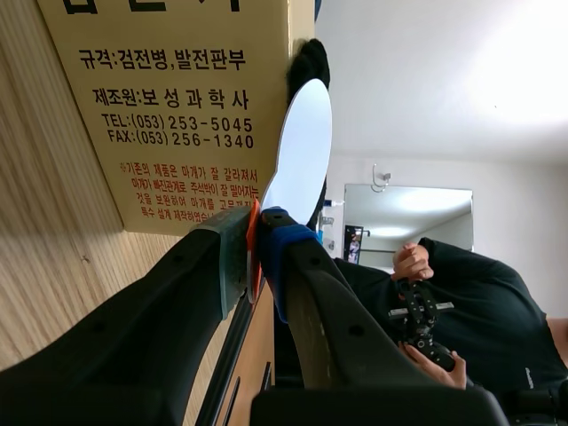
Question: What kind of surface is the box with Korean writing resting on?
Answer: A light wood-grain surface

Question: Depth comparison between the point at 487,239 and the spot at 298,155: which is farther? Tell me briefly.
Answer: The point at 487,239 is the more distant one.

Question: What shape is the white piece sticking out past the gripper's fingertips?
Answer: It is a flat, elongated oval with a rounded end.

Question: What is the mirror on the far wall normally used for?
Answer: Seeing your reflection

